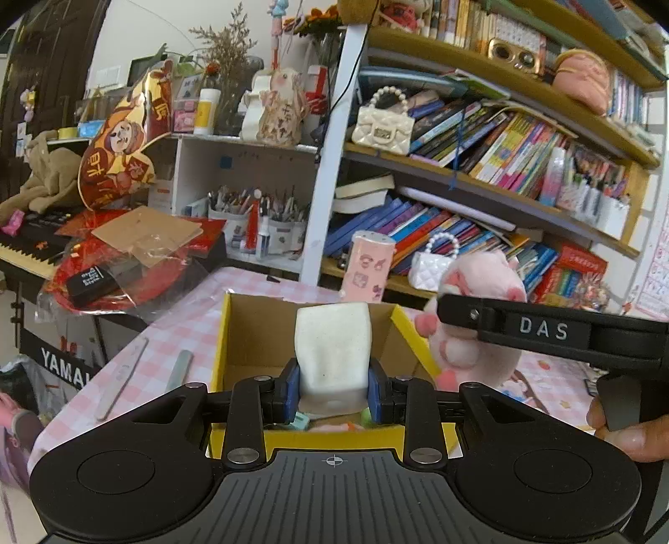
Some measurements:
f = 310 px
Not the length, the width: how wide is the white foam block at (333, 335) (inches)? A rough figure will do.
Looks like 1 inch.

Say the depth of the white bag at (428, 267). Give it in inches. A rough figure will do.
About 28 inches from the camera.

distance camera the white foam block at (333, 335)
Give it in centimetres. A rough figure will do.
13 centimetres from the camera.

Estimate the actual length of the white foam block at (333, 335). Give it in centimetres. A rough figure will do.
Around 5 centimetres, longest side.

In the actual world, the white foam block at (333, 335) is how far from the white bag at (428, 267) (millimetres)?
Just about 615 millimetres.

